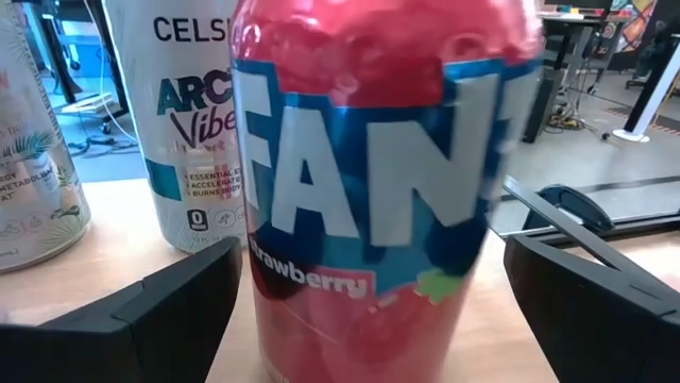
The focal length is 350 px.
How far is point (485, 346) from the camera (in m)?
0.130
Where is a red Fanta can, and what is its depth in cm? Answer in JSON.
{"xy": [383, 192], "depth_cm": 5.9}
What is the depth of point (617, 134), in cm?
335.0
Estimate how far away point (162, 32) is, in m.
0.112
